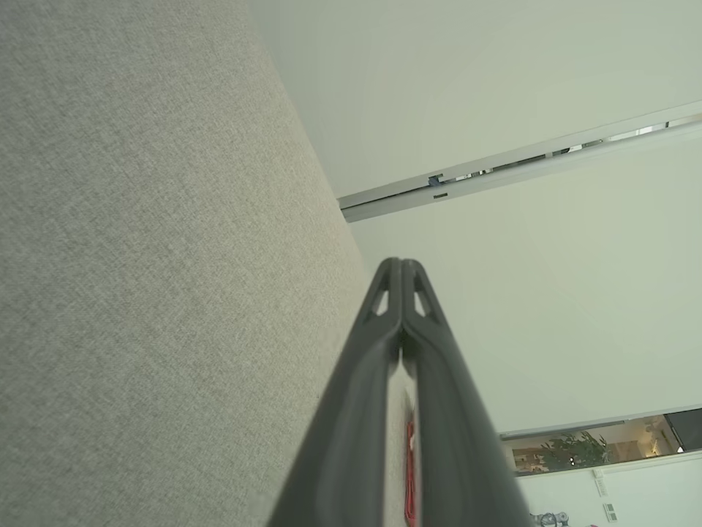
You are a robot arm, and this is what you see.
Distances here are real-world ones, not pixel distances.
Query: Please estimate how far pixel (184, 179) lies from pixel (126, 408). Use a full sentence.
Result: Pixel (184, 179) and pixel (126, 408) are 12.7 cm apart.
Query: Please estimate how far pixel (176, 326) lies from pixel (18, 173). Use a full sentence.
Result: Pixel (176, 326) and pixel (18, 173) are 9.6 cm apart.
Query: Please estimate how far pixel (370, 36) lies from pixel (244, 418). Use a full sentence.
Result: Pixel (370, 36) and pixel (244, 418) are 66.5 cm apart.
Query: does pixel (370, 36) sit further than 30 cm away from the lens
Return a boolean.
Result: true
